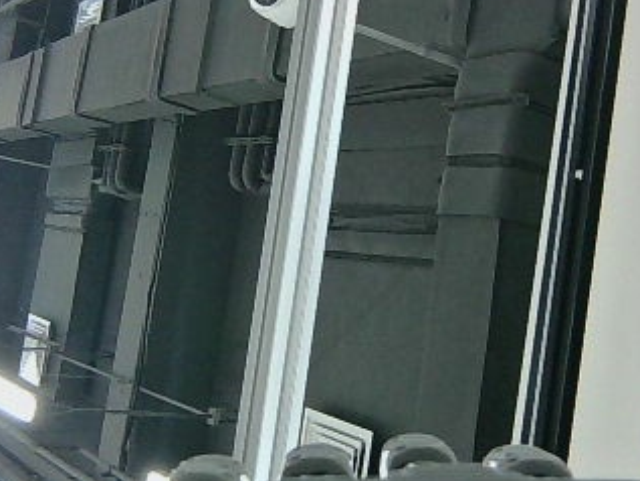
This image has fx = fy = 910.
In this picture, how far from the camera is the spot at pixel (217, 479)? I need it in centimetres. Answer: 16.9 cm
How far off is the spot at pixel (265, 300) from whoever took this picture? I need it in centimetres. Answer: 101.8 cm
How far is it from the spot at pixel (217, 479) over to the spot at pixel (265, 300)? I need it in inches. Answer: 33.5 in
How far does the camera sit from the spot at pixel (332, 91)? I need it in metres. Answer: 1.034 m
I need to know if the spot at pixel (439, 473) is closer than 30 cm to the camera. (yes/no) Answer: yes
